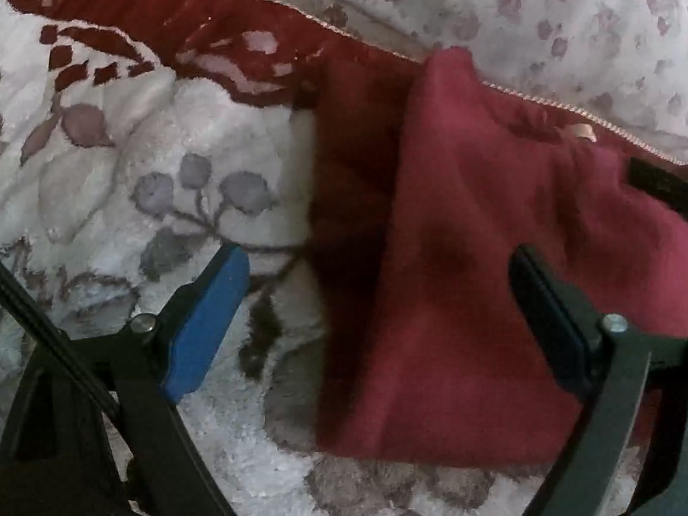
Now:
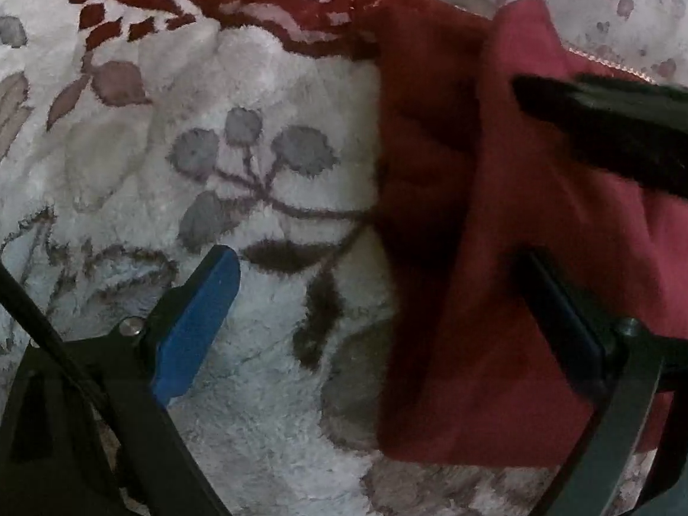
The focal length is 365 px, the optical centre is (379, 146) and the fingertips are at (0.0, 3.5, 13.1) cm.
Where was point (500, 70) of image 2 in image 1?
[423, 115]
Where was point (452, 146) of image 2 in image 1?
[379, 187]
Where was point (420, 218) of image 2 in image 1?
[346, 251]
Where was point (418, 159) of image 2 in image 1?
[348, 199]
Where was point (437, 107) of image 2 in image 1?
[367, 152]
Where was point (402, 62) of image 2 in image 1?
[337, 110]
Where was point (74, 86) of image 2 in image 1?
[45, 125]
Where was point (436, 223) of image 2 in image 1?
[363, 254]
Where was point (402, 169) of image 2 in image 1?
[334, 208]
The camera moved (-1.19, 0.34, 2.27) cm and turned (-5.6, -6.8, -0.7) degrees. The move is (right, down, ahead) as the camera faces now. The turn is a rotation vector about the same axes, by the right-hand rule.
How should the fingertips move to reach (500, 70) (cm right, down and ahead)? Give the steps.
Same point in image 1: (423, 115)
Lens distortion: too large to triangulate
Depth by eye ~ 14.9 cm
Right of the camera ~ 5.2 cm
Down from the camera ~ -3.3 cm
From the fingertips = (right, down, depth) - fingertips = (5.2, -3.3, 14.9) - (0.0, 3.5, 13.1) = (5.2, -6.8, 1.8) cm
Is that point where the fingertips would close? no
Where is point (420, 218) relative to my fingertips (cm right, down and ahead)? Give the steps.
Same point in image 1: (346, 251)
Lens distortion: too large to triangulate
Depth by eye ~ 13.5 cm
Right of the camera = (x - centre x) * depth / focal length = (420 - 379) * 13.5 / 365 = 1.5 cm
Down from the camera = (y - centre y) * depth / focal length = (218 - 146) * 13.5 / 365 = 2.7 cm
From the fingertips = (right, down, depth) - fingertips = (1.5, 2.7, 13.5) - (0.0, 3.5, 13.1) = (1.5, -0.8, 0.4) cm
Is that point where the fingertips would close? maybe
